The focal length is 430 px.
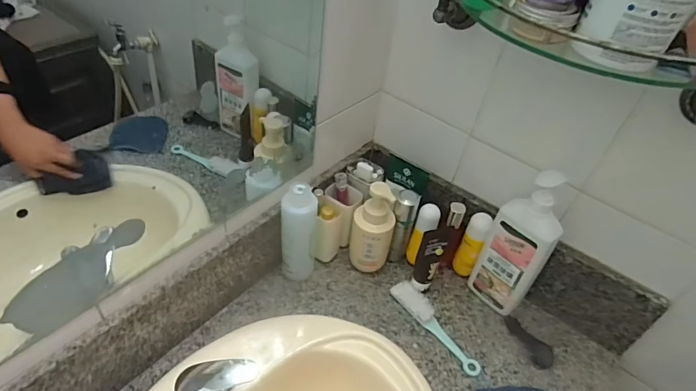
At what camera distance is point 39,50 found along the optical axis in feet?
3.90

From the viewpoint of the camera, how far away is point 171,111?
111.6 centimetres

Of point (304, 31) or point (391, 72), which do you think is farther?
point (304, 31)

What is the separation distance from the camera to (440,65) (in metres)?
0.74

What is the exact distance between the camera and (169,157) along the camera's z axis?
1.00m

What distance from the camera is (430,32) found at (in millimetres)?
715

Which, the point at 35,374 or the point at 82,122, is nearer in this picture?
the point at 35,374

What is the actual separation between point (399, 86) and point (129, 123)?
70.1 centimetres

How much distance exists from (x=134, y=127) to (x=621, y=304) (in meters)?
1.10

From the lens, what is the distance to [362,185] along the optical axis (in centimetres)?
83.9

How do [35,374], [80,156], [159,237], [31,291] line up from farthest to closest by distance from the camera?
1. [80,156]
2. [159,237]
3. [35,374]
4. [31,291]

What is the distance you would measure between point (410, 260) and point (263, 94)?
505mm

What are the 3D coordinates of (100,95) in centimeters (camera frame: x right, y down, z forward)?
(-76.8, -31.0, 132.7)

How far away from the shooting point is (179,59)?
1.23 m

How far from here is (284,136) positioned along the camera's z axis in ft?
2.98

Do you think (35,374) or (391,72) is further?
(391,72)

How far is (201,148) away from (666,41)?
91.4 cm

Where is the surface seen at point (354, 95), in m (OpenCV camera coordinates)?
(0.012, -0.178, 0.757)

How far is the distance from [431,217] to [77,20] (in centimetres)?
135.9

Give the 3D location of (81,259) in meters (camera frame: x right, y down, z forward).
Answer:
(-0.299, 0.072, 0.478)

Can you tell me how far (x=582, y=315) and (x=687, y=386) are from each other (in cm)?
19.9

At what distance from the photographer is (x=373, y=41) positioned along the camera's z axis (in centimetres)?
74.0

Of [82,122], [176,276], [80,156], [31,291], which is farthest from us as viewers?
[82,122]
